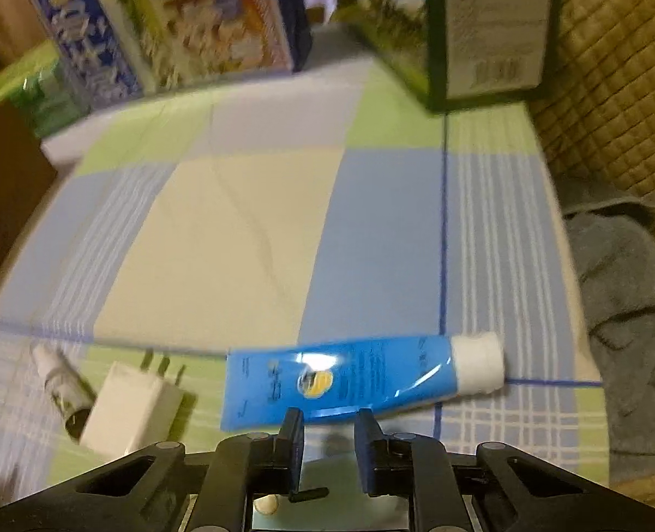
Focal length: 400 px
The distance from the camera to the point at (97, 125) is 43 cm.
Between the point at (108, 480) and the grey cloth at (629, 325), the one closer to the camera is the point at (108, 480).
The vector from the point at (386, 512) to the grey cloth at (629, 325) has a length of 45 cm.
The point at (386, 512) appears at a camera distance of 16 cm.
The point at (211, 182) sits 31 cm from the camera.
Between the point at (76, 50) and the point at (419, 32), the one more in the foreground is the point at (419, 32).
